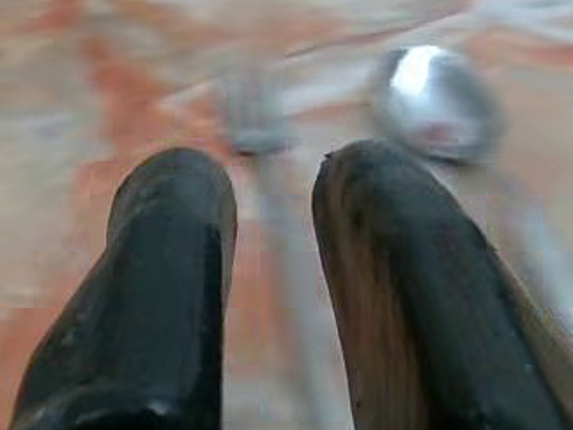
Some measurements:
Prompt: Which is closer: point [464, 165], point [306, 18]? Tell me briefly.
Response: In the depth comparison of point [464, 165] and point [306, 18], the closer one is point [464, 165].

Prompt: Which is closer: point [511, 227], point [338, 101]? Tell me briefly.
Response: In the depth comparison of point [511, 227] and point [338, 101], the closer one is point [511, 227].

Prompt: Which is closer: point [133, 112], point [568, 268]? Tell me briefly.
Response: In the depth comparison of point [133, 112] and point [568, 268], the closer one is point [568, 268].

